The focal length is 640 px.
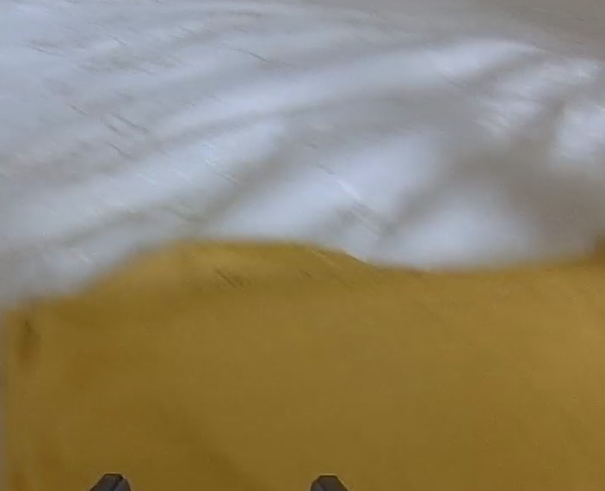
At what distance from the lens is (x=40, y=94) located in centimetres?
42.4

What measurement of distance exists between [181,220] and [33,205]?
76 mm

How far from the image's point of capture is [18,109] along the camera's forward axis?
39.7cm

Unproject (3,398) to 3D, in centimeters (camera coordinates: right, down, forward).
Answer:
(-10.3, 5.1, 19.8)

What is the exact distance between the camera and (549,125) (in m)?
0.452

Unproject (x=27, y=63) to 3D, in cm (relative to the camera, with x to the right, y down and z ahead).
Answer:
(-21.9, -15.7, 47.5)

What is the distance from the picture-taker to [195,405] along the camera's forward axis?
0.655ft

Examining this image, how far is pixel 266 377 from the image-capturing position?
8.43 inches

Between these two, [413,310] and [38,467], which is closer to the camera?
[38,467]

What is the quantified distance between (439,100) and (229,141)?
17.5 centimetres

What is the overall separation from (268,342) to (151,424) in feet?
0.185

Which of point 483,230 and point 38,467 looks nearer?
point 38,467

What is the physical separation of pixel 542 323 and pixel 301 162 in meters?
0.160

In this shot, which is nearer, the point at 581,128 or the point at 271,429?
the point at 271,429

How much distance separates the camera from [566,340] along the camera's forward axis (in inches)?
9.79

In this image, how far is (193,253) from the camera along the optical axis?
268 mm

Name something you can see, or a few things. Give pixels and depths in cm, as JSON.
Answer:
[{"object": "mustard-yellow knit garment", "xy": [445, 408], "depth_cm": 21.1}, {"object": "white bedspread", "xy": [144, 98], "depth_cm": 41.8}]

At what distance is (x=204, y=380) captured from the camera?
210 mm
